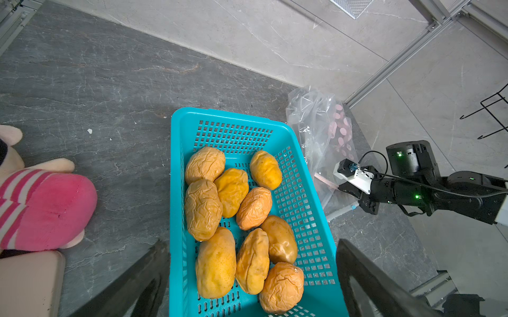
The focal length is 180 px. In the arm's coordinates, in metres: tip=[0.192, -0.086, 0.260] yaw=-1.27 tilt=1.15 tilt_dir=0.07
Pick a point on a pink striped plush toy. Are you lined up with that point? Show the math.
Pink striped plush toy: at (48, 198)
Where the gripper would land if it went straight down: (183, 276)
Error right in the picture ~ -0.176 m
Error up in the picture ~ 0.067 m
Picture right, in the arm's axes = (cos(yaw), sin(yaw)) = (cos(-1.27), sin(-1.27)) = (0.296, -0.955)
Picture up, in the arm's axes = (-sin(yaw), cos(yaw)) = (0.955, 0.296)
Move = error right * picture right + error up * picture up = -0.176 * (0.296, -0.955) + 0.067 * (0.955, 0.296) = (0.012, 0.188) m
Target = tip + move = (0.192, -0.086) + (0.012, 0.188) = (0.204, 0.102) m
Length of the move = sqrt(0.012**2 + 0.188**2) = 0.188 m
Lined up (within 0.02 m)? 0.188 >= 0.02, so no
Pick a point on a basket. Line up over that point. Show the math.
Basket: at (240, 134)
Where the gripper would land if it went straight down: (183, 276)
Error right in the picture ~ 0.059 m
Error up in the picture ~ 0.240 m
Picture right, in the arm's axes = (cos(yaw), sin(yaw)) = (cos(-1.27), sin(-1.27)) = (0.296, -0.955)
Picture up, in the arm's axes = (-sin(yaw), cos(yaw)) = (0.955, 0.296)
Move = error right * picture right + error up * picture up = 0.059 * (0.296, -0.955) + 0.240 * (0.955, 0.296) = (0.247, 0.015) m
Target = tip + move = (0.192, -0.086) + (0.247, 0.015) = (0.439, -0.071) m
Length of the move = sqrt(0.247**2 + 0.015**2) = 0.247 m
Already lined up (within 0.02 m)? 0.247 >= 0.02, so no
